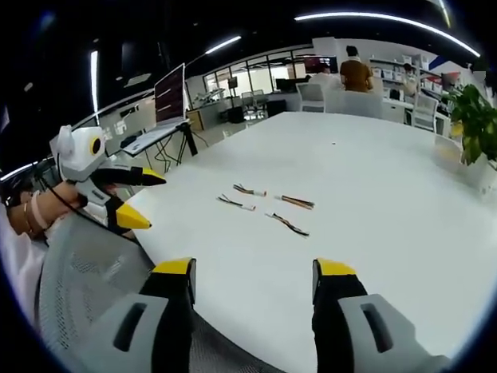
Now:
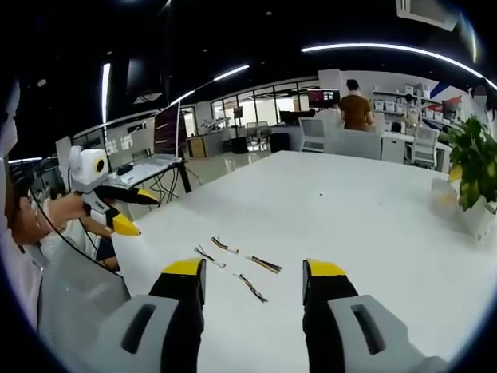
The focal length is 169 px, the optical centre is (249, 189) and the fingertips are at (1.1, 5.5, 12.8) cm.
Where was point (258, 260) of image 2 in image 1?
[289, 198]
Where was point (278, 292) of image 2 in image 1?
[317, 226]
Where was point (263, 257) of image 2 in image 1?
[293, 196]
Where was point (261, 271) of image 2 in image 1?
[294, 209]
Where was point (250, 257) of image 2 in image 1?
[279, 197]
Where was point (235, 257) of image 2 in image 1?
[264, 199]
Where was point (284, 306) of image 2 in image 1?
[326, 238]
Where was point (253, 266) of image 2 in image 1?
[285, 205]
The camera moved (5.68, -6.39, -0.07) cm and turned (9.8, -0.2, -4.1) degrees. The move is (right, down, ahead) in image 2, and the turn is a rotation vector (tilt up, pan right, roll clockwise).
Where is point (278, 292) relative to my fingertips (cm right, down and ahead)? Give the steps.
Match in image 1: (317, 226)
Lens distortion: large, but it mostly cancels out here
Corrected for the turn = (317, 226) rotated by (-9.8, 0.2, 4.1) degrees = (318, 263)
Parallax in x = 318 - 278 = 40 px
Pixels from centre = 318 - 249 = 69 px
Depth = (focal length * move right - pixels from centre * move ahead) / parallax = (169 * 5.68 - 69 * (-0.07)) / 40 = (959.92 - (-4.83)) / 40 = 964.75 / 40 = 24.1 cm
Right of the camera ~ 4.7 cm
Down from the camera ~ 17.3 cm
From the fingertips = (right, down, depth) - fingertips = (4.7, 17.3, 24.1) - (1.1, 5.5, 12.8) = (3.6, 11.8, 11.3) cm
Between the fingers? no
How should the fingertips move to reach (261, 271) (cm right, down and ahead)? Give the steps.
Match in image 1: (294, 209)
Lens distortion: small
Corrected for the turn = (294, 209) rotated by (-9.8, 0.2, 4.1) degrees = (294, 243)
Parallax in x = 294 - 261 = 33 px
Pixels from centre = 294 - 249 = 45 px
Depth = (focal length * move right - pixels from centre * move ahead) / parallax = (169 * 5.68 - 45 * (-0.07)) / 33 = (959.92 - (-3.15)) / 33 = 963.07 / 33 = 29.2 cm
Right of the camera ~ 2.2 cm
Down from the camera ~ 15.7 cm
From the fingertips = (right, down, depth) - fingertips = (2.2, 15.7, 29.2) - (1.1, 5.5, 12.8) = (1.1, 10.2, 16.4) cm
Between the fingers? no
